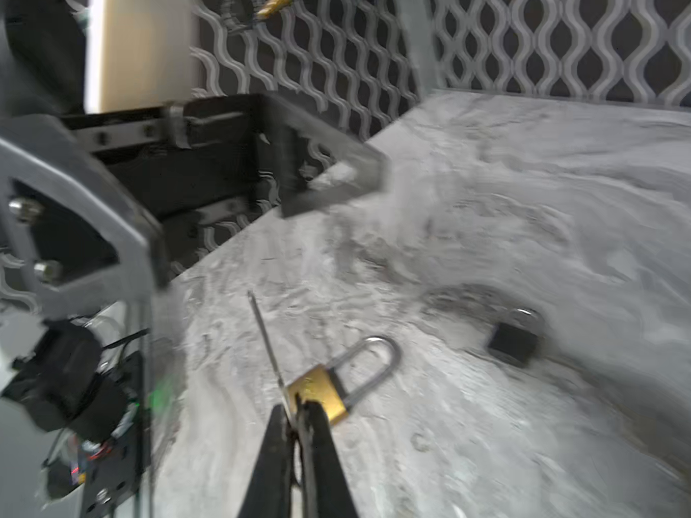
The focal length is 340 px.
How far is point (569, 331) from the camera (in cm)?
28.2
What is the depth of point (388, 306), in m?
0.384
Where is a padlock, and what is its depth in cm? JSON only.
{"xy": [318, 386], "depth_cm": 33.4}
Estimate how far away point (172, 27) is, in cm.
15.3
